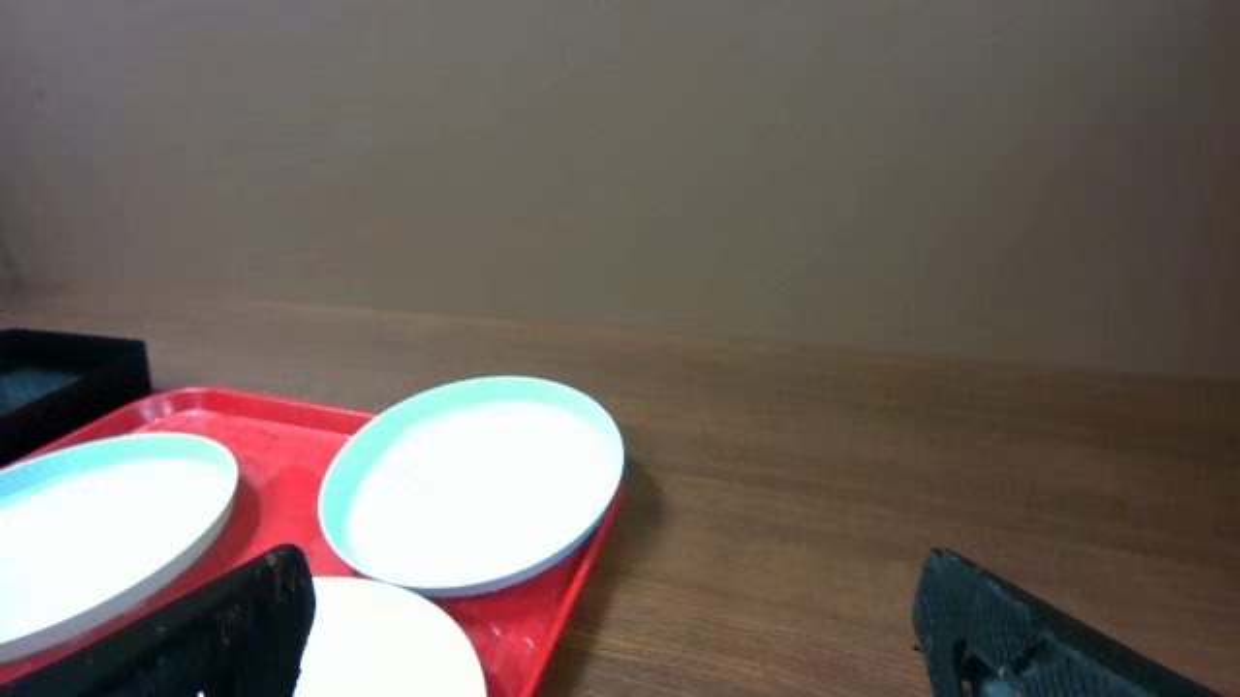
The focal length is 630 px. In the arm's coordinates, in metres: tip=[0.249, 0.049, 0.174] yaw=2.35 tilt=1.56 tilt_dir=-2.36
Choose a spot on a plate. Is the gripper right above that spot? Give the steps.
Plate: pixel (471, 483)
Where the gripper would land: below the picture
Error right in the picture: about -0.096 m
Error up in the picture: about 0.261 m
Picture right, in the arm's axes = (cos(yaw), sin(yaw)) = (cos(2.35), sin(2.35)) = (-0.703, 0.711)
Picture up, in the arm's axes = (-sin(yaw), cos(yaw)) = (-0.711, -0.703)
Move = error right * picture right + error up * picture up = -0.096 * (-0.703, 0.711) + 0.261 * (-0.711, -0.703) = (-0.118, -0.252) m
Target = tip + move = (0.249, 0.049) + (-0.118, -0.252) = (0.131, -0.203) m
Distance to move = sqrt((-0.118)^2 + (-0.252)^2) = 0.278 m
Lined up (within 0.02 m)? 0.278 >= 0.02, so no
